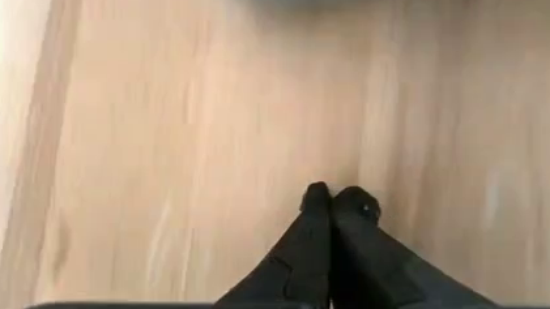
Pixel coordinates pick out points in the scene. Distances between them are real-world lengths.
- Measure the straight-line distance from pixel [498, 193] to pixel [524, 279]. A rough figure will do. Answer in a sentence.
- The segment joining pixel [498, 193] and pixel [524, 279] has a length of 2cm.
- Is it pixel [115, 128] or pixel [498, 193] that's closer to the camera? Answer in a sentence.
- Of pixel [498, 193] and pixel [115, 128], the one nearer the lens is pixel [498, 193].
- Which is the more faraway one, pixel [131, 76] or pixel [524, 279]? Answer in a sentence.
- Seen from the camera, of pixel [131, 76] and pixel [524, 279] the further one is pixel [131, 76].
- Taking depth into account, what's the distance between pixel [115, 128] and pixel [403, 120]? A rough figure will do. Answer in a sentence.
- Between pixel [115, 128] and pixel [403, 120], the distance is 7cm.
